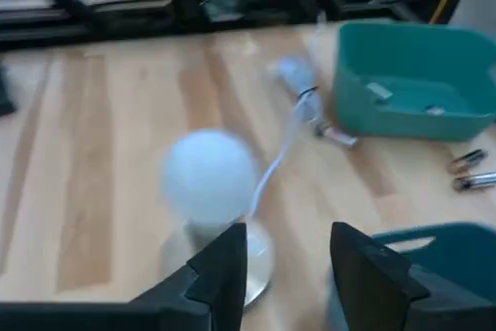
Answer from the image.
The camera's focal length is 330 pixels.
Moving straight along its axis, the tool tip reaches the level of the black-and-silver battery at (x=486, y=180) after 236mm.
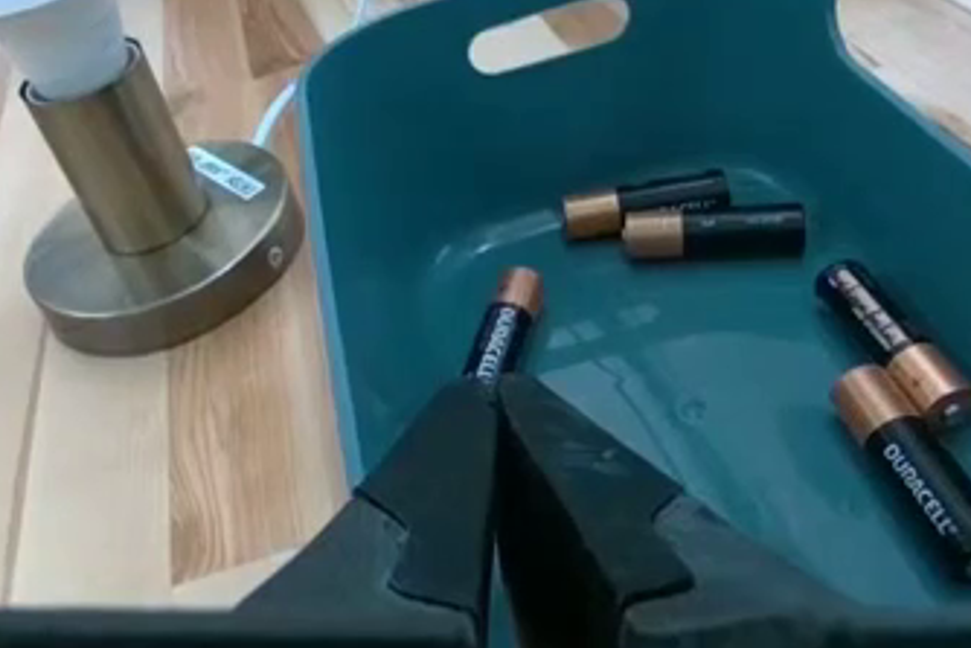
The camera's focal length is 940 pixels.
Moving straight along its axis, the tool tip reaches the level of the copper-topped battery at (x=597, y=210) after 174mm.
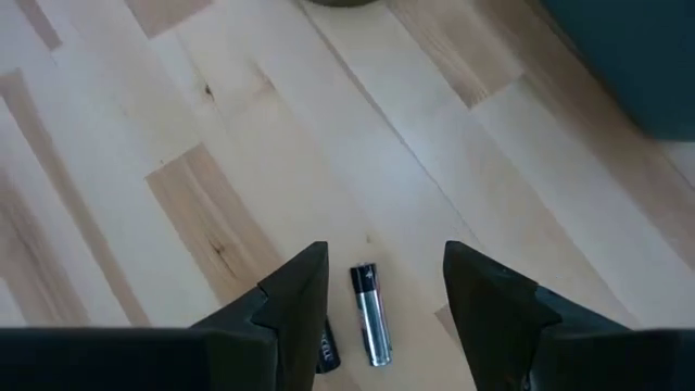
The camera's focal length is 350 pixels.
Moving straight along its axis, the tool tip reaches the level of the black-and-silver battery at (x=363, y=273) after 59mm.
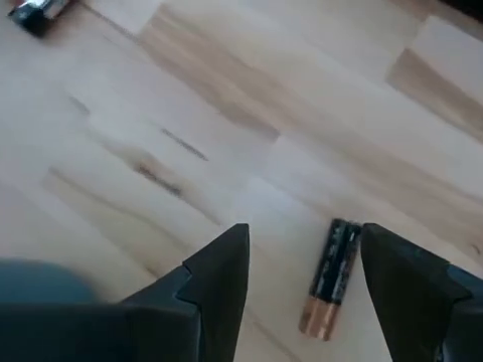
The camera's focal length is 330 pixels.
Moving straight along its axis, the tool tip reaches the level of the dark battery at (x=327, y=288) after 14mm.
